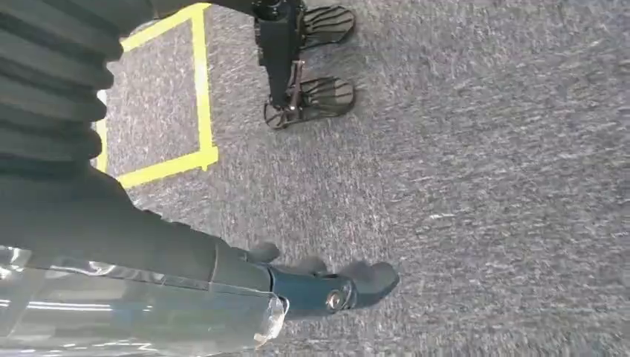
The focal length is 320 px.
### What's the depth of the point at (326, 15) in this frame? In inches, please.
27.4

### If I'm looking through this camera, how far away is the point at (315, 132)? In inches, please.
26.5

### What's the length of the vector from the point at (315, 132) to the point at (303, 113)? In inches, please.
1.9

